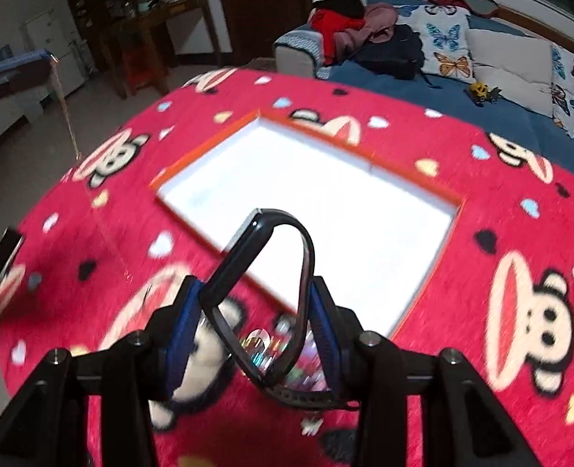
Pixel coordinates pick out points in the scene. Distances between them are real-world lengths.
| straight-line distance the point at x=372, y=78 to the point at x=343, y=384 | 1380 mm |
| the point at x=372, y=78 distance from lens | 1157 mm |
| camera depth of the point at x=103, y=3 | 2519 mm |
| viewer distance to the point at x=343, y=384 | 71 mm |
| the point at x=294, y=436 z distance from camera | 175 mm |
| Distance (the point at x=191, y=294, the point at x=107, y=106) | 3104 mm |
